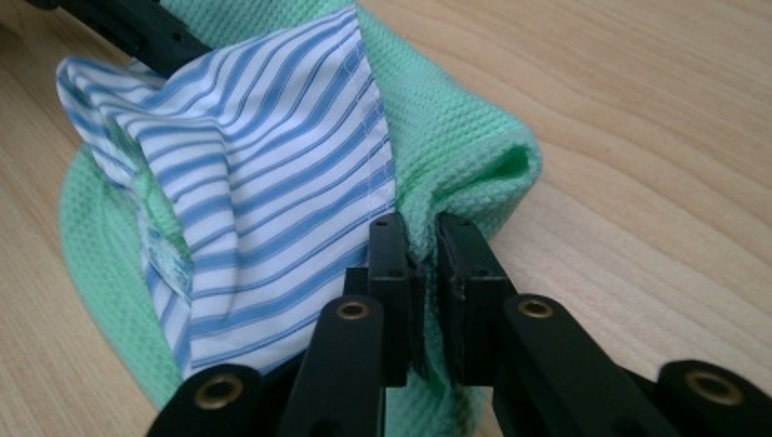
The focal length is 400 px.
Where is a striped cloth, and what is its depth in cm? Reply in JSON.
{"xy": [255, 135], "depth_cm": 13.0}
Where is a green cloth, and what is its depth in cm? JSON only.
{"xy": [467, 159], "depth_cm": 9.8}
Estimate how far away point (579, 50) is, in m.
0.16
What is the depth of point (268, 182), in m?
0.12
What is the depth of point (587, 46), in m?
0.16
